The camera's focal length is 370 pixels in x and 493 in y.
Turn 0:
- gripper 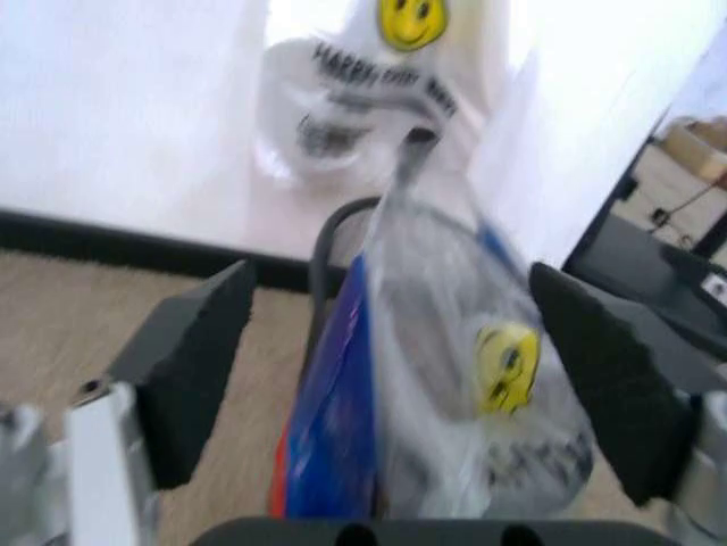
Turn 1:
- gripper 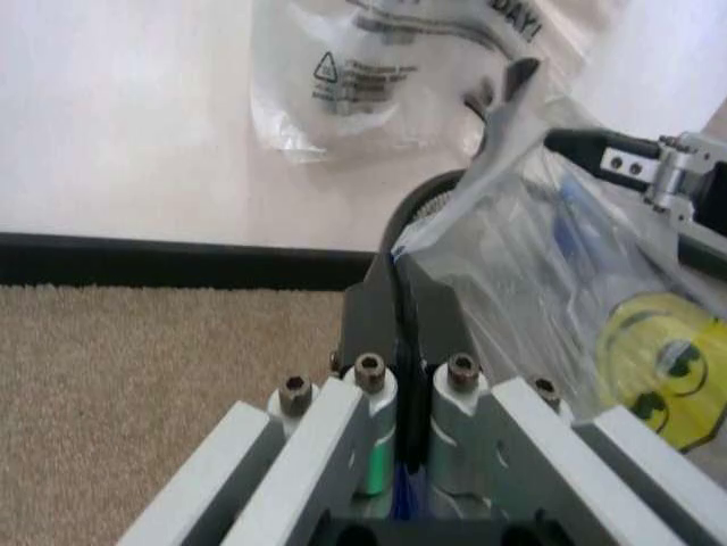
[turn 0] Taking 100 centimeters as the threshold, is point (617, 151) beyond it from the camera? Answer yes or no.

no

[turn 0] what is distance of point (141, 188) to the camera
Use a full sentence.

The z-distance from the camera to point (141, 188) is 47 centimeters.

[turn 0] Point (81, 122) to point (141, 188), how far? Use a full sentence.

Point (81, 122) and point (141, 188) sit about 8 centimeters from each other.

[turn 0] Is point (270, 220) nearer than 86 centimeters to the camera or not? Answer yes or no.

yes

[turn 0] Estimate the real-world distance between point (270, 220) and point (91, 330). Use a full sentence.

The distance separating point (270, 220) and point (91, 330) is roughly 25 centimeters.

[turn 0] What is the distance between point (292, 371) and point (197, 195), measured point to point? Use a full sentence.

The Euclidean distance from point (292, 371) to point (197, 195) measures 22 centimeters.

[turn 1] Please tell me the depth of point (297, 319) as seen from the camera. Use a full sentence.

Along the camera's viewing axis, point (297, 319) is 46 centimeters out.

